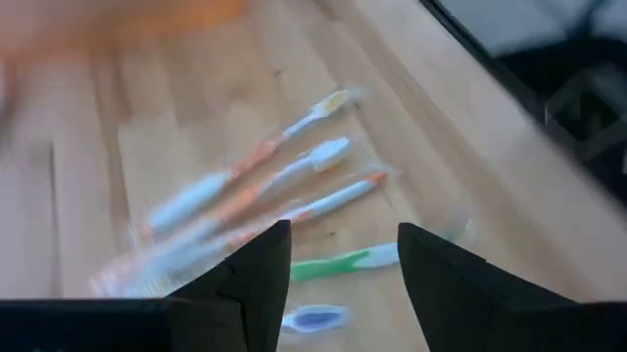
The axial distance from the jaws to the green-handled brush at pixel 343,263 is 7.1 centimetres.
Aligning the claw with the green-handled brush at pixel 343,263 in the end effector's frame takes 0.6 centimetres to the right and 6.1 centimetres down.
